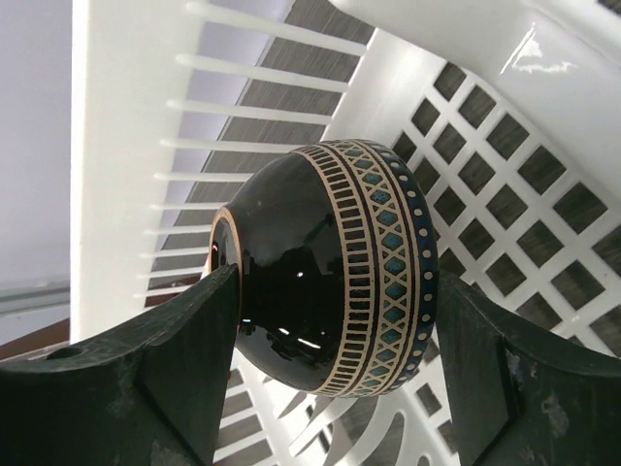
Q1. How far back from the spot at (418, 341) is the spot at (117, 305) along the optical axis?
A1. 0.132 meters.

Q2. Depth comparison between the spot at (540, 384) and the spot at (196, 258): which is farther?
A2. The spot at (196, 258).

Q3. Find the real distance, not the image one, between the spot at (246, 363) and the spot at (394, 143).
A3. 0.232 meters.

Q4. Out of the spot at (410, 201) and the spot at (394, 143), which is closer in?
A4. The spot at (410, 201).

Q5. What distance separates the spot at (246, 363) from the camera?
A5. 0.357 meters.

